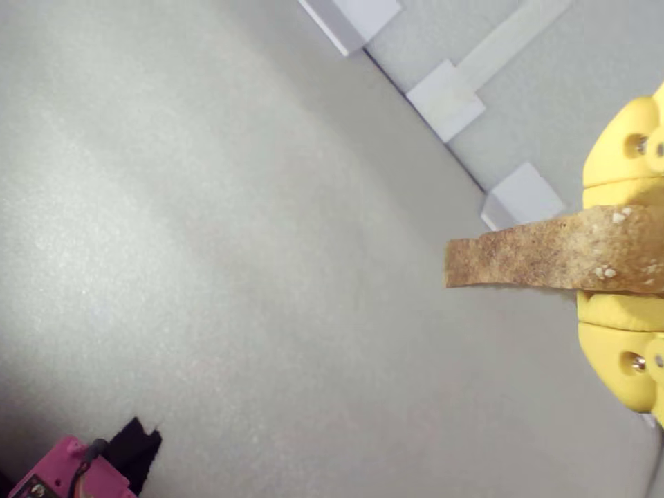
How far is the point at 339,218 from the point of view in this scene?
49.7cm

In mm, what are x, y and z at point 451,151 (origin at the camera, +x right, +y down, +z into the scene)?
(144, -118, 638)

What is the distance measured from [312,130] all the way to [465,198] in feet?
0.674

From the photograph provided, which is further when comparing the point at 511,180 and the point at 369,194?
the point at 511,180

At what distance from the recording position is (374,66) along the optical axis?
608 millimetres

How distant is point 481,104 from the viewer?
2.074 ft

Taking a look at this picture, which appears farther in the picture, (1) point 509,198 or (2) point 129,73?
(1) point 509,198

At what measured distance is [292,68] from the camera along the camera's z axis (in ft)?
1.755

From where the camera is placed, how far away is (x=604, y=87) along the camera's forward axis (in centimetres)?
63.1

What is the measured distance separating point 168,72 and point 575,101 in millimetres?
465

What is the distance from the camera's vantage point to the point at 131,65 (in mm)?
449

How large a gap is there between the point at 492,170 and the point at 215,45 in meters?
0.356

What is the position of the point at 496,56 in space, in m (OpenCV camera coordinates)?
(0.193, -0.226, 0.626)

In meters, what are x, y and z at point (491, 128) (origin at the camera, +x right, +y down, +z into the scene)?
(0.191, -0.145, 0.637)

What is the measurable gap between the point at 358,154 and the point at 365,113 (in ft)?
0.190

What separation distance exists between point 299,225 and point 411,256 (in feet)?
0.402

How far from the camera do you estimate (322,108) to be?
535mm

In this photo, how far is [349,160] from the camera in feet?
1.722

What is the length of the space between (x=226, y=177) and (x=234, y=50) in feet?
0.439

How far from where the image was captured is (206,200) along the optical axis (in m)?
0.454

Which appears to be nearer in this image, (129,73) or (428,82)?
(129,73)
